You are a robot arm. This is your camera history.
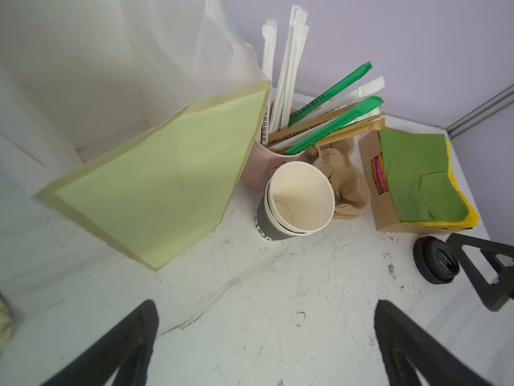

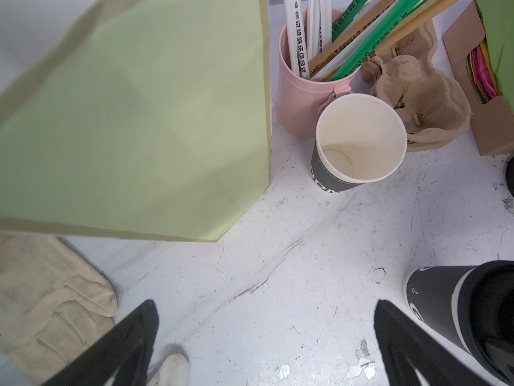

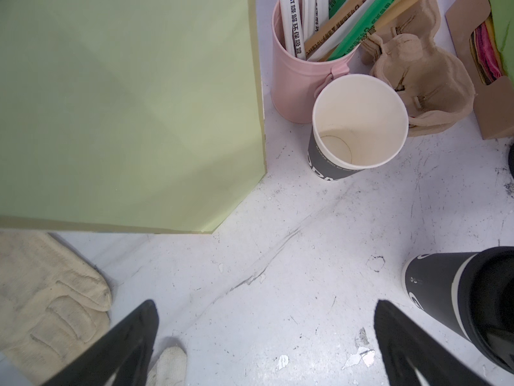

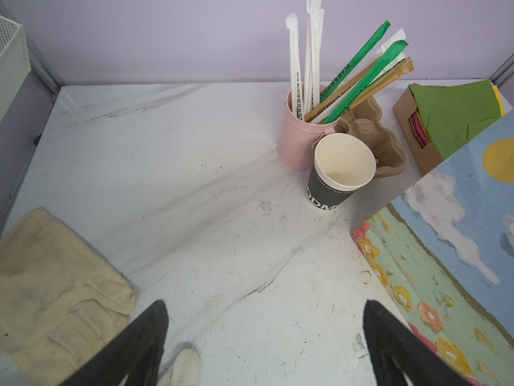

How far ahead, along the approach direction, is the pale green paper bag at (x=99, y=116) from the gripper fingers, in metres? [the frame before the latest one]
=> 0.010 meters
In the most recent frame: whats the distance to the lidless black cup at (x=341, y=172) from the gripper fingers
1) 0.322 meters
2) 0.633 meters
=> 1
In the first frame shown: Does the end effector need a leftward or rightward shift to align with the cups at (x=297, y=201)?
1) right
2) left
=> 1
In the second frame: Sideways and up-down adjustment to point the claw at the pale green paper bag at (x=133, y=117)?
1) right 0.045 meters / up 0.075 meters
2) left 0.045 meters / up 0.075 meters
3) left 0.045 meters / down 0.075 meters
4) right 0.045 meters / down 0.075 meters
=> 2
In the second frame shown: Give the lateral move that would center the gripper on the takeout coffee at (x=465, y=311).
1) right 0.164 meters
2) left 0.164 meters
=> 1
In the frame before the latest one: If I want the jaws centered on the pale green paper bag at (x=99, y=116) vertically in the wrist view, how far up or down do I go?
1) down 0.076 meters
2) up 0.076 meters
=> 2
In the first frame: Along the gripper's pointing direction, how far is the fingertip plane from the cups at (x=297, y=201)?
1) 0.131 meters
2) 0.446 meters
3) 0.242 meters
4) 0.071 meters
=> 3
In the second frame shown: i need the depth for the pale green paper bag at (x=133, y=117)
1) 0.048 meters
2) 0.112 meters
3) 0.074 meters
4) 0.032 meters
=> 3
